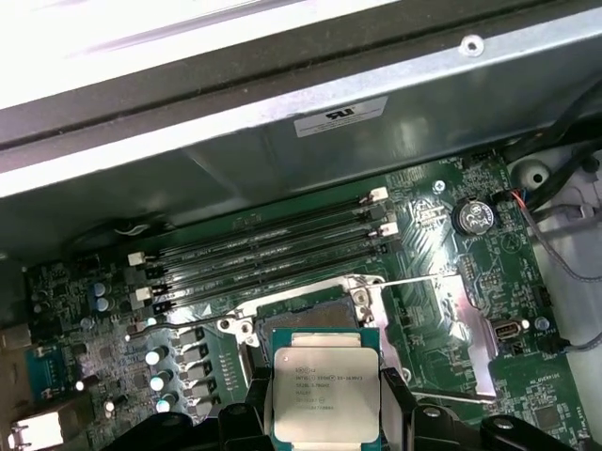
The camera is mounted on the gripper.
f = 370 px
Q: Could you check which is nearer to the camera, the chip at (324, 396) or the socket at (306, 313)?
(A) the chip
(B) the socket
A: (A)
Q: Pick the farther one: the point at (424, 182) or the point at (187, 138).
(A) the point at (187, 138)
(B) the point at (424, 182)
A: (B)
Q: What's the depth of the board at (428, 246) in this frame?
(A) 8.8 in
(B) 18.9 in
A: (A)
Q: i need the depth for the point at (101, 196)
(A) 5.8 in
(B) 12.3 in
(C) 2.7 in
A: (A)
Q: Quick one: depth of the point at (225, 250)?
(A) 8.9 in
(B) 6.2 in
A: (A)
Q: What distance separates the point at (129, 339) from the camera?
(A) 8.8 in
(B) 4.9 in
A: (A)
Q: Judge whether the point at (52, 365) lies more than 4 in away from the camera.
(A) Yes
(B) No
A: (A)
